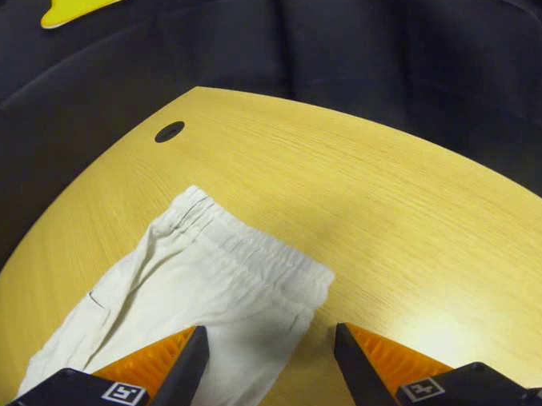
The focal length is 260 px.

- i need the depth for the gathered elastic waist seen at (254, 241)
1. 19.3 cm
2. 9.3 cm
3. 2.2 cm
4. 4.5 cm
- 1. 19.3 cm
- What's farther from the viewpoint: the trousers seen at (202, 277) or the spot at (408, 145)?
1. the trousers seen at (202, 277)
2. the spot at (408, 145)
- 2. the spot at (408, 145)
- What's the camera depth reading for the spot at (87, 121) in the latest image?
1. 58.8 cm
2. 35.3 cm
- 2. 35.3 cm
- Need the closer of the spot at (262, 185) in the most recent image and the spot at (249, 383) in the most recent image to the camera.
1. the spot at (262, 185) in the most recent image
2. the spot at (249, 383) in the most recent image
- 2. the spot at (249, 383) in the most recent image
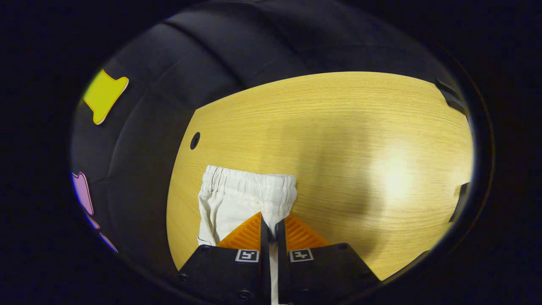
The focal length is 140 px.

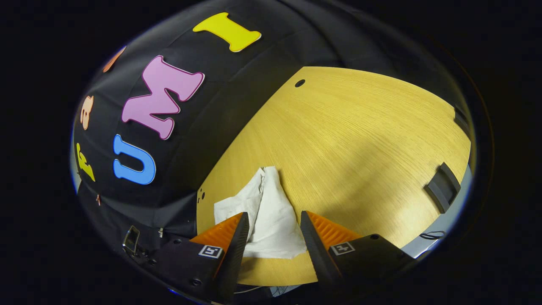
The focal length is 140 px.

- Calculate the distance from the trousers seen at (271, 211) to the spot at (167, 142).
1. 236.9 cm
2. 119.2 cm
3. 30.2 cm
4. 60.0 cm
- 4. 60.0 cm
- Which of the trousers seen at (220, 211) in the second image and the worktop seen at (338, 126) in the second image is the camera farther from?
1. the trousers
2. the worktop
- 1. the trousers
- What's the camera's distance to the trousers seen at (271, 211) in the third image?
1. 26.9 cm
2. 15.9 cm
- 1. 26.9 cm
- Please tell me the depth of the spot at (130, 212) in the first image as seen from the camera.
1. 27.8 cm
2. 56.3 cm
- 1. 27.8 cm
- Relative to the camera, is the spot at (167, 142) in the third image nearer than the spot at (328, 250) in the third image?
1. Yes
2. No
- 2. No
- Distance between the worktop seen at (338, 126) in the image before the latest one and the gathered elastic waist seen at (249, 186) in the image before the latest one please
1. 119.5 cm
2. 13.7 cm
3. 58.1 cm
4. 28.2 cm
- 2. 13.7 cm
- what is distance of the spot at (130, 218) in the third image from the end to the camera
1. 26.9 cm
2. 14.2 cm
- 1. 26.9 cm
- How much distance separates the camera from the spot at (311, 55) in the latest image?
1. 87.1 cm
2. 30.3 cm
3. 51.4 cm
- 3. 51.4 cm
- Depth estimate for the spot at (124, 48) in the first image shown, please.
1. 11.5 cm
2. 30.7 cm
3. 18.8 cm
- 2. 30.7 cm
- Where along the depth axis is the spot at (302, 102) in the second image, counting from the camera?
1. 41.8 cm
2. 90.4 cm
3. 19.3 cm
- 3. 19.3 cm
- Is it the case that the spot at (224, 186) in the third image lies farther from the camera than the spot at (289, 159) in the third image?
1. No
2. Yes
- 2. Yes
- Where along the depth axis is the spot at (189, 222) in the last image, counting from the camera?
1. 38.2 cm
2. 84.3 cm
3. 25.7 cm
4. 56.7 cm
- 2. 84.3 cm
